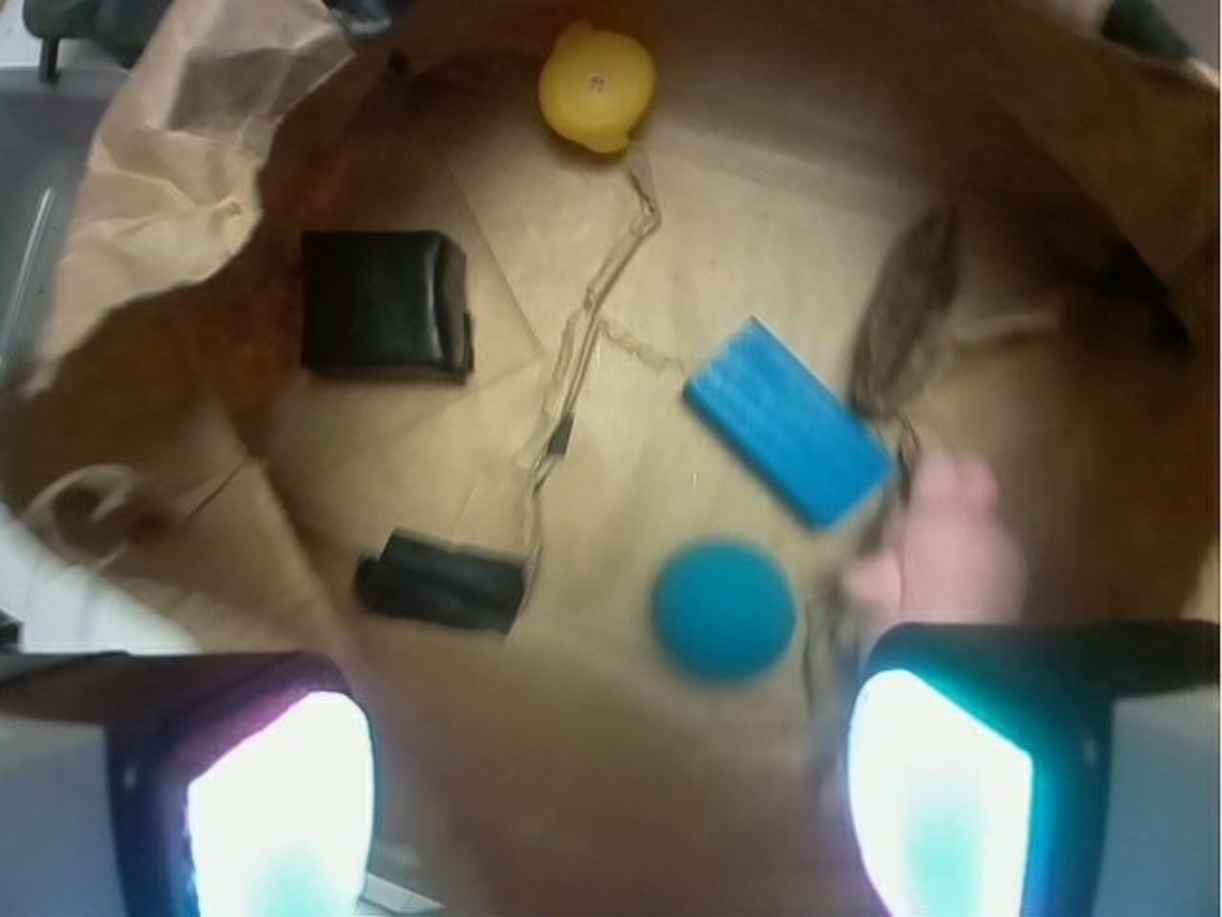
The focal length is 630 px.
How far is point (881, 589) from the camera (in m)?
0.169
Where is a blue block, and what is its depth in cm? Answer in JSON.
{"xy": [787, 423], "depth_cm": 18.8}
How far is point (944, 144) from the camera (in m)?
0.186
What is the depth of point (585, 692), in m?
0.203
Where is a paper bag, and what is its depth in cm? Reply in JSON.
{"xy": [172, 172], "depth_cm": 11.1}
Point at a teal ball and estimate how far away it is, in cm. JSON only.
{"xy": [720, 608], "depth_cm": 18.5}
